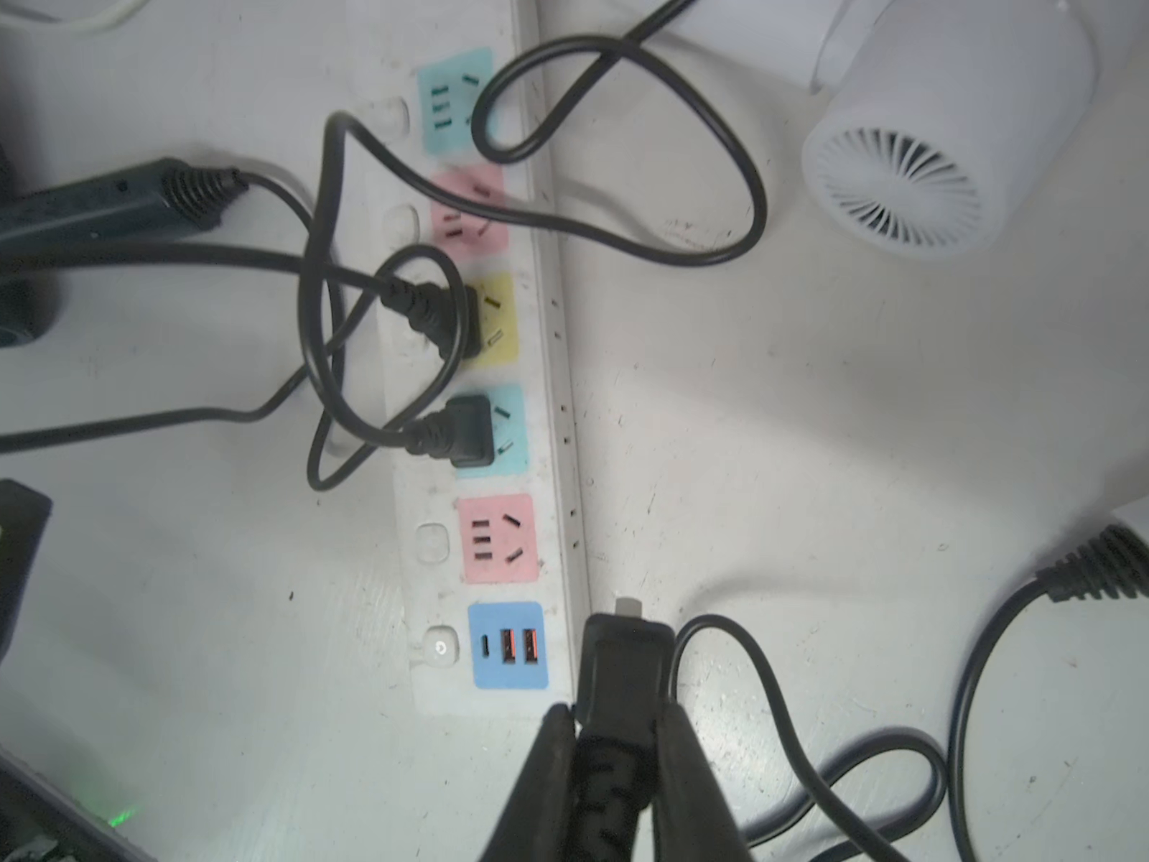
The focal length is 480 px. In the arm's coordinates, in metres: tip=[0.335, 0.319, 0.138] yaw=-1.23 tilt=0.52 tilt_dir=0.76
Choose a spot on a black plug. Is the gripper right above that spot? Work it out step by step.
Black plug: at (625, 656)
Where the gripper would land: (601, 724)
Error right in the picture ≈ 0.004 m
Error up in the picture ≈ 0.012 m
Picture right, in the arm's axes = (cos(yaw), sin(yaw)) = (cos(-1.23), sin(-1.23)) = (0.334, -0.942)
Picture up, in the arm's axes = (-sin(yaw), cos(yaw)) = (0.942, 0.334)
Move = error right * picture right + error up * picture up = 0.004 * (0.334, -0.942) + 0.012 * (0.942, 0.334) = (0.013, 0.000) m
New position = tip + move = (0.335, 0.319) + (0.013, 0.000) = (0.348, 0.319) m
Distance to move = sqrt(0.013^2 + 0.000^2) = 0.013 m
Lined up (within 0.02 m)? 0.013 < 0.02, so yes
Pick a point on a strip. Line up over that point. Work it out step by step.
Strip: at (439, 485)
Where the gripper would land: (601, 724)
Error right in the picture ≈ -0.089 m
Error up in the picture ≈ 0.035 m
Picture right, in the arm's axes = (cos(yaw), sin(yaw)) = (cos(-1.23), sin(-1.23)) = (0.334, -0.942)
Picture up, in the arm's axes = (-sin(yaw), cos(yaw)) = (0.942, 0.334)
Move = error right * picture right + error up * picture up = -0.089 * (0.334, -0.942) + 0.035 * (0.942, 0.334) = (0.003, 0.096) m
New position = tip + move = (0.335, 0.319) + (0.003, 0.096) = (0.338, 0.415) m
Distance to move = sqrt(0.003^2 + 0.096^2) = 0.096 m
Lined up before the move (within 0.02 m)? 0.096 >= 0.02, so no
